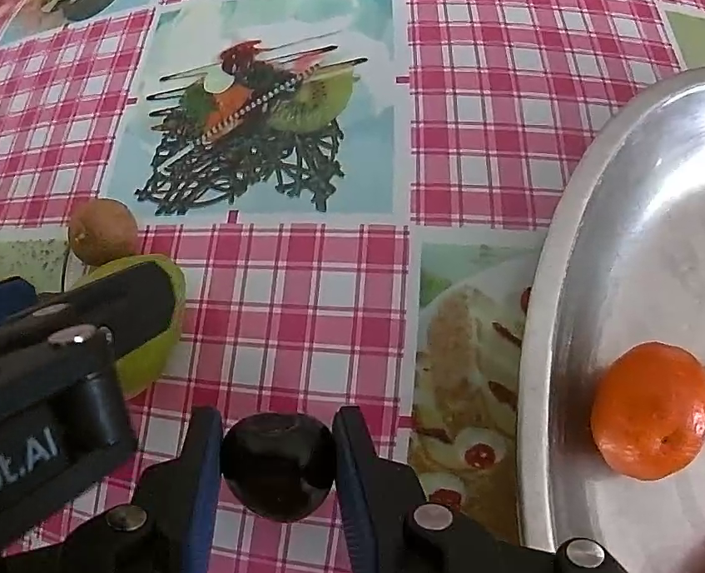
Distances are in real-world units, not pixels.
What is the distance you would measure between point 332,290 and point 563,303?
74 millimetres

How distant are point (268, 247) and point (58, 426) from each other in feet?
0.393

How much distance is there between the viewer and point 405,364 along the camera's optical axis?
156 mm

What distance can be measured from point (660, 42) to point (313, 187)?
0.176 meters

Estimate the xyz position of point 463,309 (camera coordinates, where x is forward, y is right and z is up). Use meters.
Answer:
(0.160, 0.035, -0.007)

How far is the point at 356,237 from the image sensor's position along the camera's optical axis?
171 mm

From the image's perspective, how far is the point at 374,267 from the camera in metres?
0.167

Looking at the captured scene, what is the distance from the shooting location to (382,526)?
78 millimetres

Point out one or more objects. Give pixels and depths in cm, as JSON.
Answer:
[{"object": "steel tray", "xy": [591, 252], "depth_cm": 13.9}, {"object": "dark plum", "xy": [279, 466], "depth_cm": 11.3}]

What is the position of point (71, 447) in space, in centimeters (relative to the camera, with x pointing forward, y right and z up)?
(6.0, -3.8, -2.3)

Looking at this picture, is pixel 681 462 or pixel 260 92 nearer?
pixel 681 462

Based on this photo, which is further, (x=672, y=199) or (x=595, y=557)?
(x=672, y=199)

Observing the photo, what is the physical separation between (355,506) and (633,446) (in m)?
0.080

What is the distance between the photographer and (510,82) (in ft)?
0.603

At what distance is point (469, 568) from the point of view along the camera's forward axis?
2.60 inches

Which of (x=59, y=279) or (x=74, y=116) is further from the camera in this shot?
(x=74, y=116)

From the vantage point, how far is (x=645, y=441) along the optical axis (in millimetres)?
114

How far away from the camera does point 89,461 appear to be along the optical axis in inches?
2.45
